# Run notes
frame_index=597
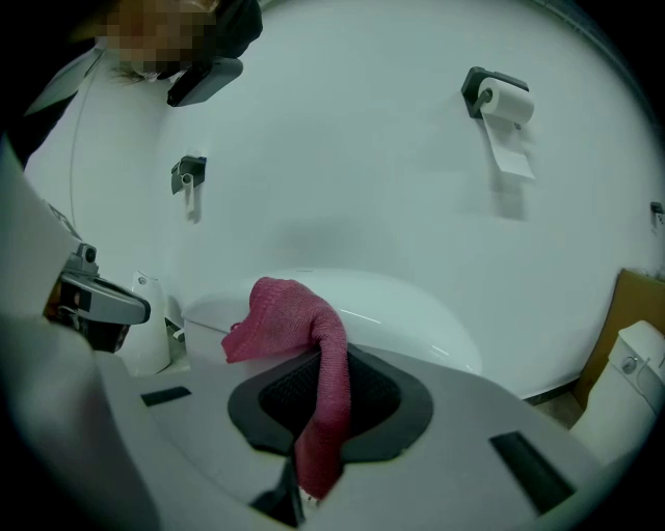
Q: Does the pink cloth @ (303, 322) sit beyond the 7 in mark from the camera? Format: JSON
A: {"estimate": false}
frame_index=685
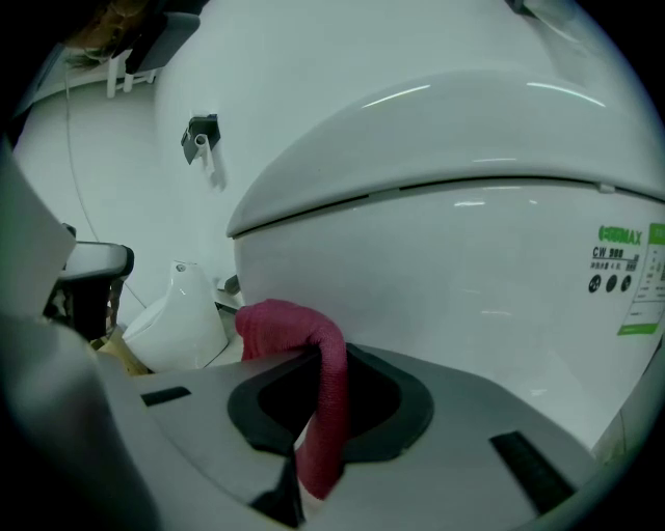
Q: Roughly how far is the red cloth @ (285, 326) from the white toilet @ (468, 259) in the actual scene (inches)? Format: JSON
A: {"estimate_in": 4.4}
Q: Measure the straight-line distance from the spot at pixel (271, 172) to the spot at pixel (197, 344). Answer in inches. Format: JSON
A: {"estimate_in": 41.6}
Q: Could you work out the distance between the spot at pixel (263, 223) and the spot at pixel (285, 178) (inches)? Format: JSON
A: {"estimate_in": 1.3}
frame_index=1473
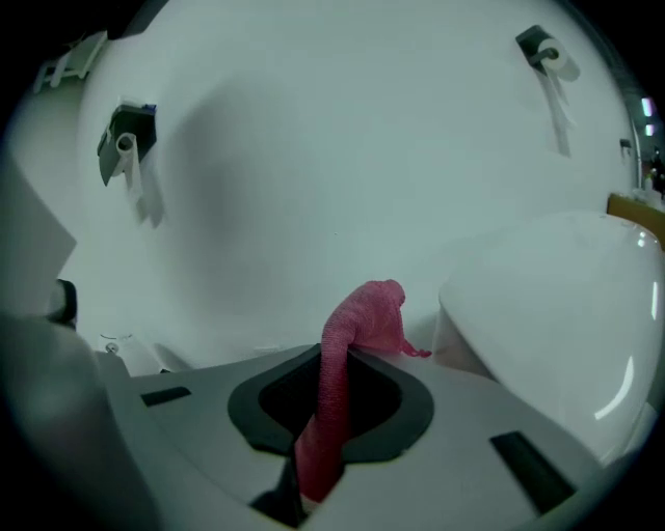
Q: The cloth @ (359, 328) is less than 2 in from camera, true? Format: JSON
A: {"estimate": false}
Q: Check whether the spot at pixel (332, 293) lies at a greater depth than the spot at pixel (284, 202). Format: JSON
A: {"estimate": true}
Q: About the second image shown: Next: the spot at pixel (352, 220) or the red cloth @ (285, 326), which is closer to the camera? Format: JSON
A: {"estimate": "spot at pixel (352, 220)"}
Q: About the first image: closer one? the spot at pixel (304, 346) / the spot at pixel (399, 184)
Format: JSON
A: {"estimate": "spot at pixel (304, 346)"}
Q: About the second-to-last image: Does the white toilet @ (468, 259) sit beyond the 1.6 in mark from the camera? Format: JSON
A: {"estimate": true}
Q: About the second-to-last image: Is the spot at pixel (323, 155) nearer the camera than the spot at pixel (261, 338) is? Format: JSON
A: {"estimate": true}
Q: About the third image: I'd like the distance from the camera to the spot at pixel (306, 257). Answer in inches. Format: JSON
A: {"estimate_in": 11.1}
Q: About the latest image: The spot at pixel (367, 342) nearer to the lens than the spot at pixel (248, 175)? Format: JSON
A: {"estimate": true}
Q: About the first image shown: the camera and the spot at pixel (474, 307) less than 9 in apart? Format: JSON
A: {"estimate": false}
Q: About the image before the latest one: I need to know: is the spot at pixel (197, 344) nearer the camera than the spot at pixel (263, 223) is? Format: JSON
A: {"estimate": false}
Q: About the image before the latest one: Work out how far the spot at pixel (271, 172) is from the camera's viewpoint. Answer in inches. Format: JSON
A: {"estimate_in": 3.2}
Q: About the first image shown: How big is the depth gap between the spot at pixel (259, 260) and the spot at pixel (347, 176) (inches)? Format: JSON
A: {"estimate_in": 5.3}
